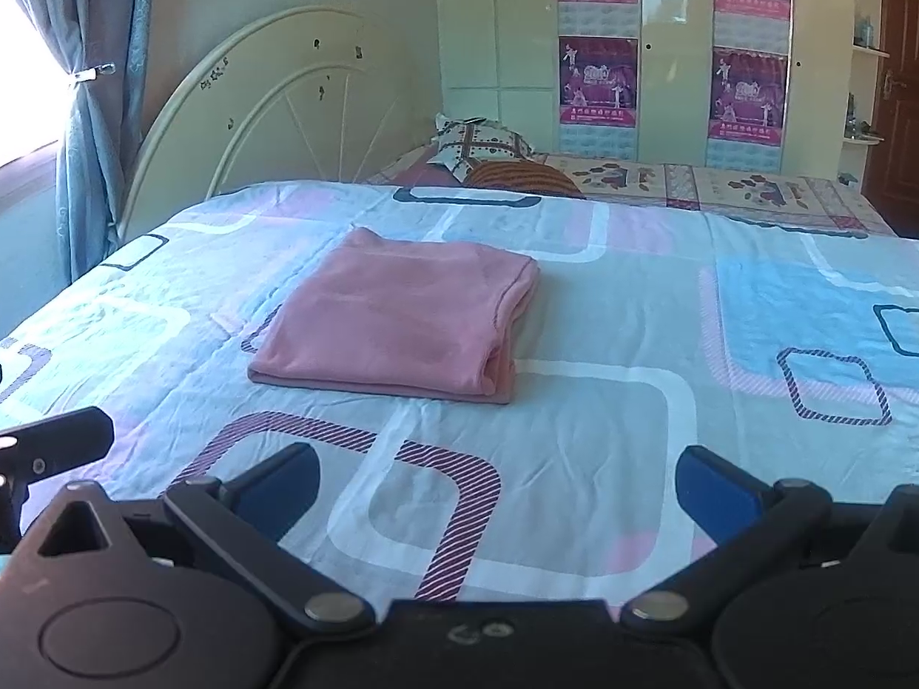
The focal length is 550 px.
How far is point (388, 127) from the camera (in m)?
2.105
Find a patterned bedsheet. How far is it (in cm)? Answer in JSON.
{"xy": [843, 363], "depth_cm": 49.6}
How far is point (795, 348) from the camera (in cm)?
52.4
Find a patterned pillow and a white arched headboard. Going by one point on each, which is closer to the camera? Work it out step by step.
Patterned pillow: at (494, 172), depth ≈ 171.6 cm
White arched headboard: at (309, 92), depth ≈ 154.0 cm
Compare the depths: 154.0 < 171.6
Answer: white arched headboard
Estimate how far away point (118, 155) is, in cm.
88.2
